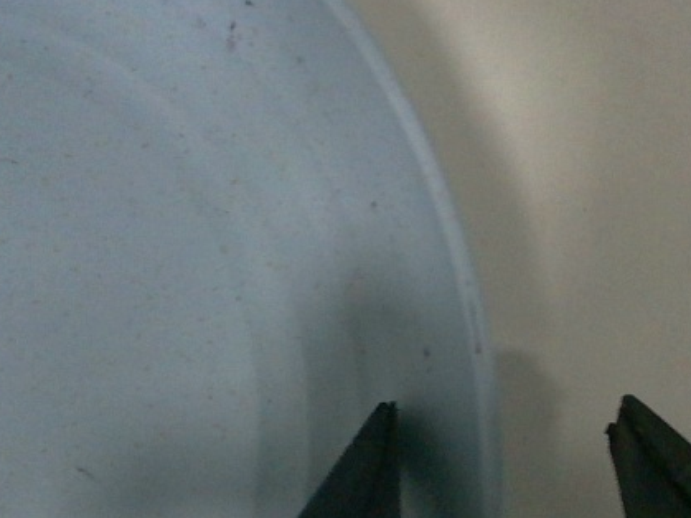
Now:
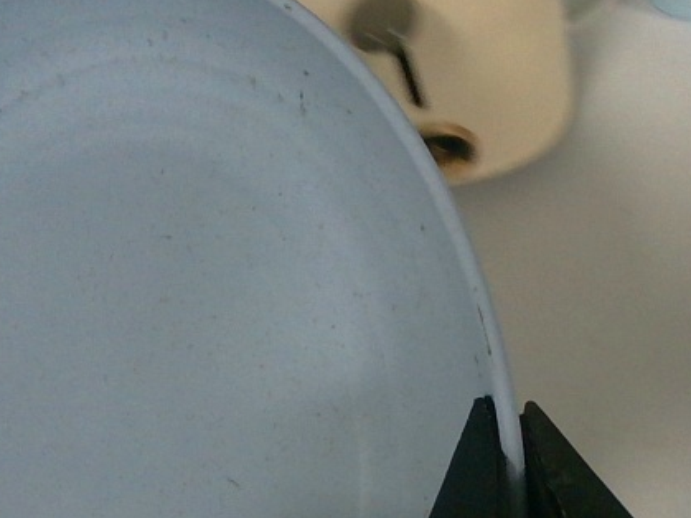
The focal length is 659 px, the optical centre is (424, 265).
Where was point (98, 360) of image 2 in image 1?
out of view
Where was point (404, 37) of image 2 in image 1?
out of view
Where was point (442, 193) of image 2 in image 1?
moved
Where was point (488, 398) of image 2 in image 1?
on the gripper
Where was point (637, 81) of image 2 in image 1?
out of view
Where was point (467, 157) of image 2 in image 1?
out of view
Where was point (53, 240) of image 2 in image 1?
out of view
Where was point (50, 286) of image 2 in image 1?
out of view
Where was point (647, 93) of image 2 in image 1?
out of view
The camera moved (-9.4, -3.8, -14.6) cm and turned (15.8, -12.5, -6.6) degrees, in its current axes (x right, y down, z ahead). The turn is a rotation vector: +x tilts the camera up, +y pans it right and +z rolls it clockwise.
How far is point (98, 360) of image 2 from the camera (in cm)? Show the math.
Match in image 1: out of view, so can't triangulate
Estimated depth ≈ 14.4 cm
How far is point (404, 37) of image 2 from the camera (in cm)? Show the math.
Match in image 1: out of view, so can't triangulate
Estimated depth ≈ 20.2 cm
